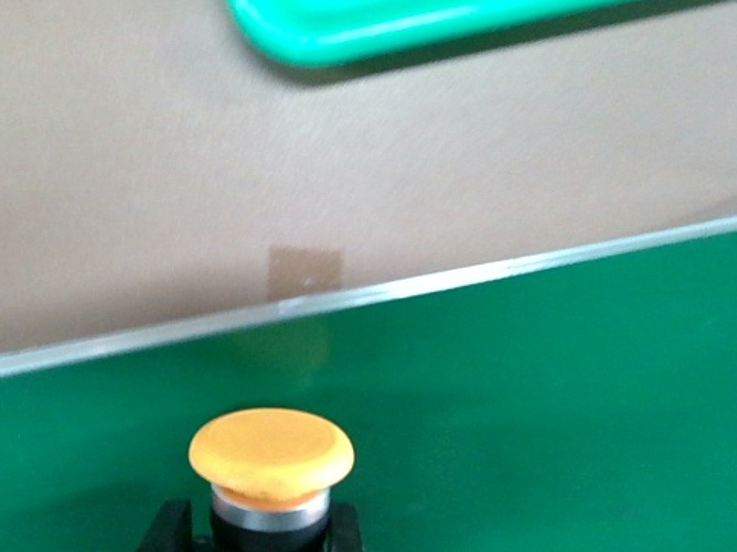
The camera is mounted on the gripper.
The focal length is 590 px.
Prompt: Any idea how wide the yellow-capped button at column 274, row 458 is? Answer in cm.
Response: around 3.8 centimeters

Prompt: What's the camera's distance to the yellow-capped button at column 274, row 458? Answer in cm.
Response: around 13.3 centimeters

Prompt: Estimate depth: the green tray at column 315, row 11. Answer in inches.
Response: around 8.3 inches

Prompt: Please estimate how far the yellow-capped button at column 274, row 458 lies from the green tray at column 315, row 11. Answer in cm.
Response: around 16.3 centimeters

